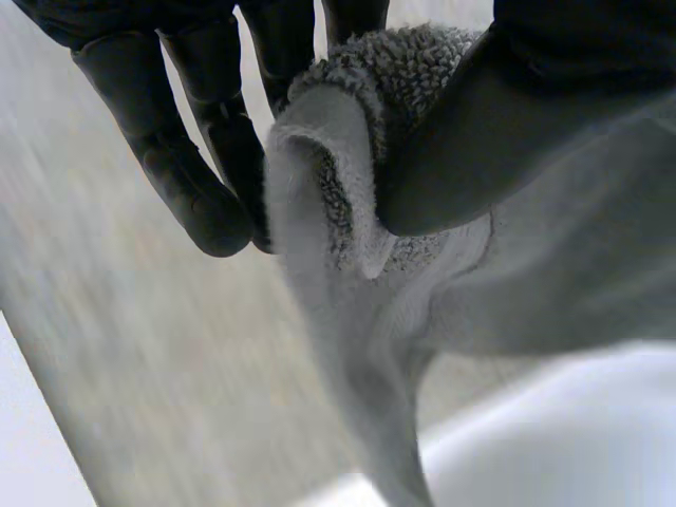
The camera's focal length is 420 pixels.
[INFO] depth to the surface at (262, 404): 551 mm.
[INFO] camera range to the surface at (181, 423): 534 mm.
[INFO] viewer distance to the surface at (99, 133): 529 mm.
